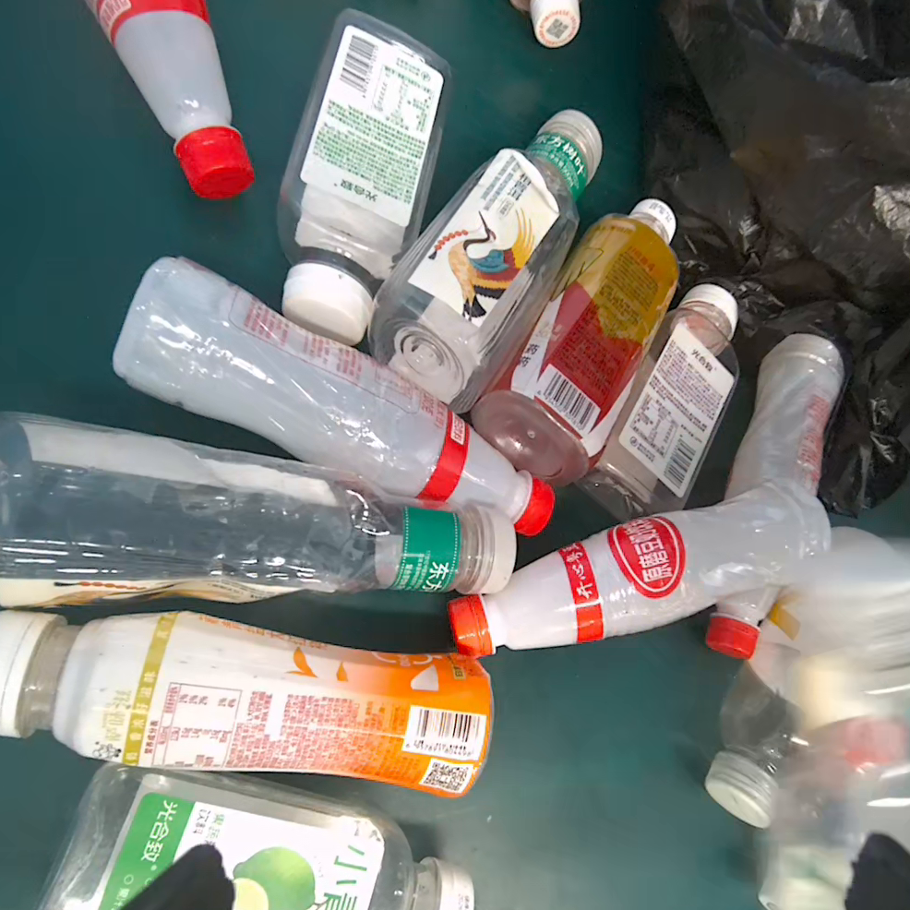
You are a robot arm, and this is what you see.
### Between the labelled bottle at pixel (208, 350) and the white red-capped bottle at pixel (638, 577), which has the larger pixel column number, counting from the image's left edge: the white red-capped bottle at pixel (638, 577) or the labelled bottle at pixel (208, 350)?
The white red-capped bottle

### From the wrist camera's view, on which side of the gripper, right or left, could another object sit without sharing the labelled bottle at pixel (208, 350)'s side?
Right

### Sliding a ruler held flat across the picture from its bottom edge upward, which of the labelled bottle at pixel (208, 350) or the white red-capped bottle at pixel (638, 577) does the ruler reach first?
The white red-capped bottle

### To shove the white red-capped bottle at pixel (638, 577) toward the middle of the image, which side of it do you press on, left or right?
Right

